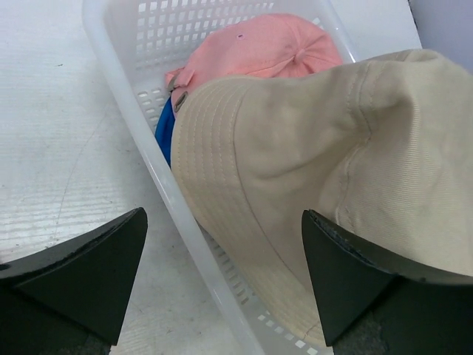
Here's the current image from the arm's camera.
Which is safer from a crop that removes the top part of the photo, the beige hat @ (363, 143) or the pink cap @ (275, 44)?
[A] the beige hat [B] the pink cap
A
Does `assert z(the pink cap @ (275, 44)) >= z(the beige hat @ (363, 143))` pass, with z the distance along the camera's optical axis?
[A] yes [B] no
A
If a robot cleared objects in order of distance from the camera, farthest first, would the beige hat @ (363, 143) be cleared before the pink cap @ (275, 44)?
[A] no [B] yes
A
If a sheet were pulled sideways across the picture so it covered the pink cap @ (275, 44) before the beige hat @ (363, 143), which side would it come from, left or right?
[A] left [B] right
A
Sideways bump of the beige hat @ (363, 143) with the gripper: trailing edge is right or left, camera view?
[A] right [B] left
B
